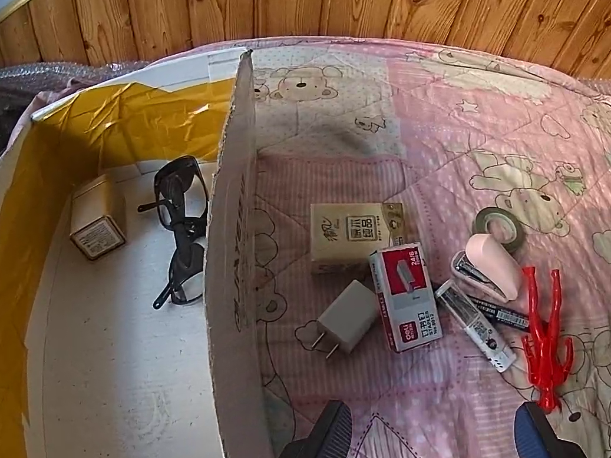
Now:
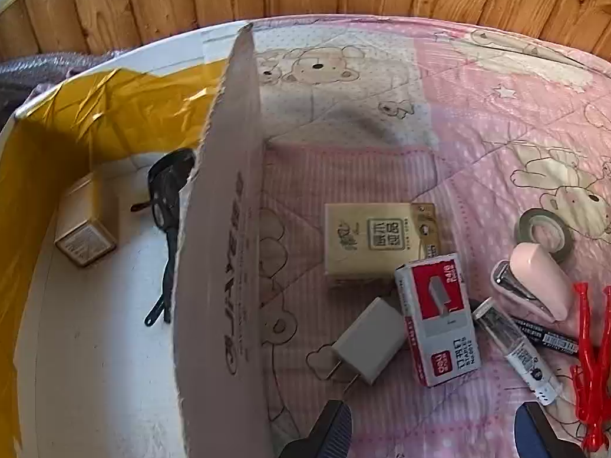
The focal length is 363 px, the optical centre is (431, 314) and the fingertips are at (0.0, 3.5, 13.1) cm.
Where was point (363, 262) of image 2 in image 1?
[342, 251]
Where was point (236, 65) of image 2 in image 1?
[241, 86]
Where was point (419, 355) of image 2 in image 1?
[389, 325]
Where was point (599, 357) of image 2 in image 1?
[548, 330]
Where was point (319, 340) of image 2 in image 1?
[305, 316]
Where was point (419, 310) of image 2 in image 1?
[388, 288]
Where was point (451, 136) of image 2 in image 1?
[417, 147]
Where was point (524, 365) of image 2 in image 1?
[479, 336]
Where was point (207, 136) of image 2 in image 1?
[226, 145]
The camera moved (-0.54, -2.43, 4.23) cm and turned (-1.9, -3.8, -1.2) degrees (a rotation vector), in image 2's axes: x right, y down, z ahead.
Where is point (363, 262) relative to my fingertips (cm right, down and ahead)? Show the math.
In image 1: (342, 251)
Lens distortion: too large to triangulate
Depth ≈ 21.4 cm
Right of the camera = (x - centre x) × depth / focal length = (363 - 431) × 21.4 / 363 = -4.0 cm
Down from the camera = (y - centre y) × depth / focal length = (262 - 314) × 21.4 / 363 = -3.1 cm
Offset = (right, down, depth) - fingertips = (-4.0, -3.1, 21.4) - (0.0, 3.5, 13.1) = (-4.0, -6.6, 8.3) cm
Between the fingers? no
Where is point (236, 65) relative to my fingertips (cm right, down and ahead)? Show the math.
In image 1: (241, 86)
Lens distortion: large, but it mostly cancels out here
Without the rotation = (241, 86) rotated by (1.9, 3.8, 1.2) degrees = (272, 73)
Disparity in x = 272 - 236 = 36 px
Pixels from centre = 272 - 431 = -159 px
Depth = (focal length × move right - pixels from centre × move ahead) / disparity = (363 × (-0.54) - (-159) × 4.23) / 36 = (-196.02 - (-672.57)) / 36 = 476.55 / 36 = 13.2 cm
Right of the camera ≈ -10.0 cm
Down from the camera ≈ -12.7 cm
Offset = (right, down, depth) - fingertips = (-10.0, -12.7, 13.2) - (0.0, 3.5, 13.1) = (-10.0, -16.2, 0.1) cm
Between the fingers? no
